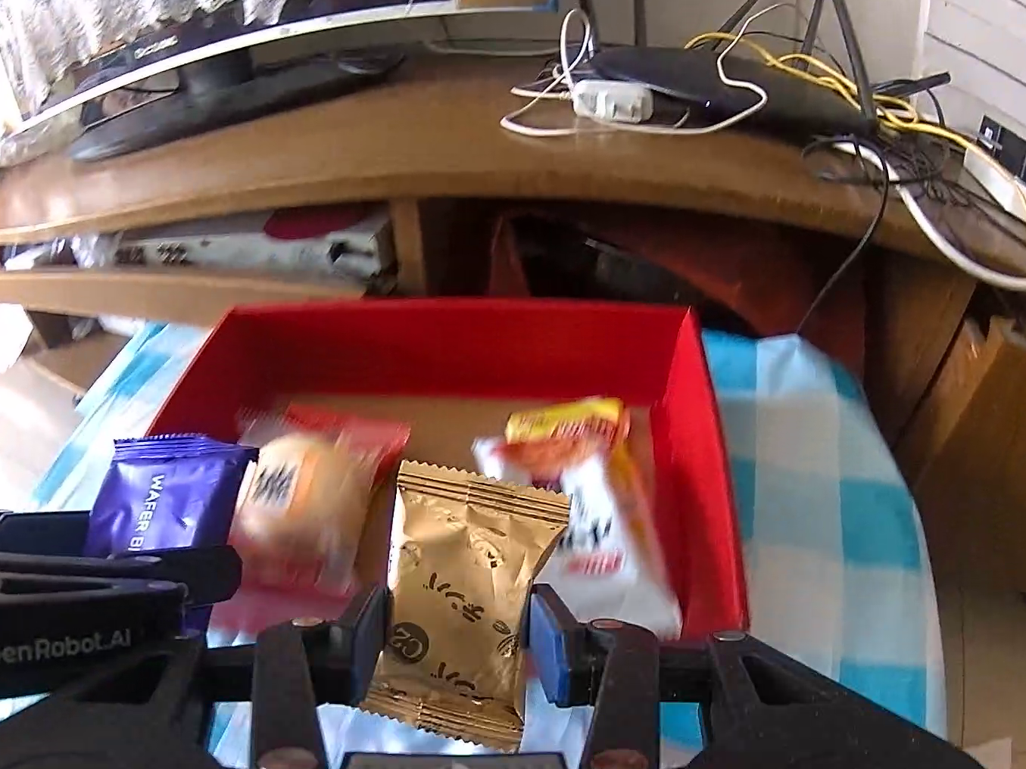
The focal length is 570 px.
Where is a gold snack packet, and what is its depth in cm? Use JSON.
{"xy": [463, 591], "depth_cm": 13.4}
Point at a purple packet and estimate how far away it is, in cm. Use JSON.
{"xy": [168, 500], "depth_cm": 17.9}
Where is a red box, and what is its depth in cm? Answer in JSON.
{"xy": [448, 349], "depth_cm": 32.5}
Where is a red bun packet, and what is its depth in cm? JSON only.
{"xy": [312, 508], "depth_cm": 23.3}
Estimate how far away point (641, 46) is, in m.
0.384
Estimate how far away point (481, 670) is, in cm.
12.8
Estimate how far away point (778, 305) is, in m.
0.355
